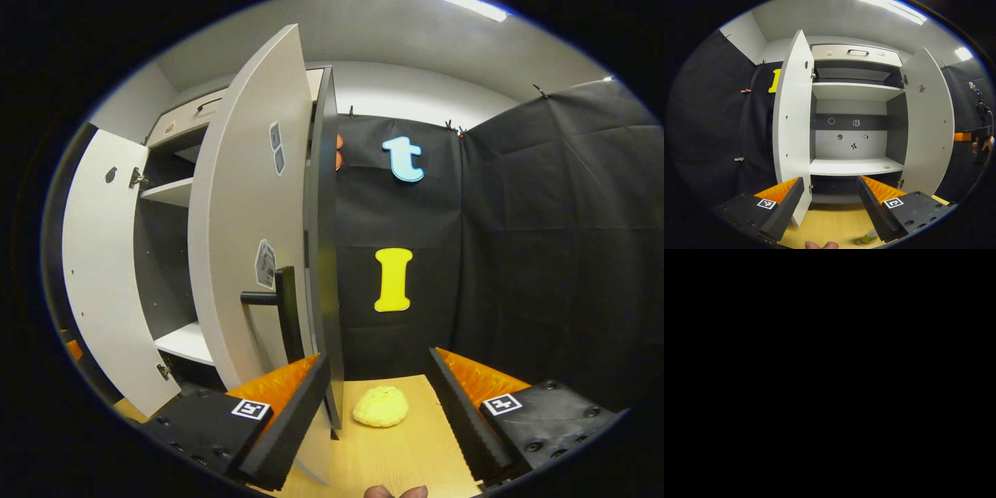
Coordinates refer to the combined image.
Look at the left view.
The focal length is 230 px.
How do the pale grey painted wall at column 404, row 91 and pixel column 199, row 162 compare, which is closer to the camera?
That's pixel column 199, row 162.
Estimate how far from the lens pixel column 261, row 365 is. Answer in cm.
Pixel column 261, row 365 sits about 14.6 centimetres away.
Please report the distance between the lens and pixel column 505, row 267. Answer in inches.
The depth is 26.0 inches.
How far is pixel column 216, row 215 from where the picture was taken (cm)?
11.2 centimetres, roughly.
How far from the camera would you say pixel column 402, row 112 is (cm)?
Close to 97.9 centimetres.
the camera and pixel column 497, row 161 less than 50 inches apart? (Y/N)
Y
